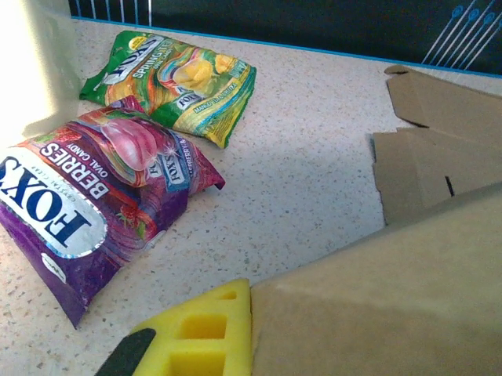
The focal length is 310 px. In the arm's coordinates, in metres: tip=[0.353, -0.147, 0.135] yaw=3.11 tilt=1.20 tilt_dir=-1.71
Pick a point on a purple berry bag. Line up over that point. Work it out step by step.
Purple berry bag: at (92, 189)
Spot straight below the gripper: (202, 372)
Gap right in the image ≈ -0.087 m
Gap up in the image ≈ 0.092 m
Image right, in the arm's axes = (cos(yaw), sin(yaw)) = (cos(3.11), sin(3.11)) = (-1.000, 0.032)
Image up, in the arm's axes = (-sin(yaw), cos(yaw)) = (-0.032, -1.000)
Move = gap right × image right + gap up × image up = -0.087 × (-1.000, 0.032) + 0.092 × (-0.032, -1.000) = (0.084, -0.095) m
New position = tip + move = (0.353, -0.147) + (0.084, -0.095) = (0.437, -0.242) m
Length of the move = √(0.084² + (-0.095)²) = 0.127 m
Lined up to begin with (within 0.02 m)? 0.127 ≥ 0.02, so no
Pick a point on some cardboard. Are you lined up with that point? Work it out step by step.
Cardboard: at (445, 158)
Spot straight below the gripper: (202, 372)
Gap right in the image ≈ 0.258 m
Gap up in the image ≈ 0.229 m
Image right, in the arm's axes = (cos(yaw), sin(yaw)) = (cos(3.11), sin(3.11)) = (-1.000, 0.032)
Image up, in the arm's axes = (-sin(yaw), cos(yaw)) = (-0.032, -1.000)
Move = gap right × image right + gap up × image up = 0.258 × (-1.000, 0.032) + 0.229 × (-0.032, -1.000) = (-0.265, -0.221) m
New position = tip + move = (0.353, -0.147) + (-0.265, -0.221) = (0.088, -0.368) m
Length of the move = √((-0.265)² + (-0.221)²) = 0.345 m
Lined up (within 0.02 m)? 0.345 ≥ 0.02, so no
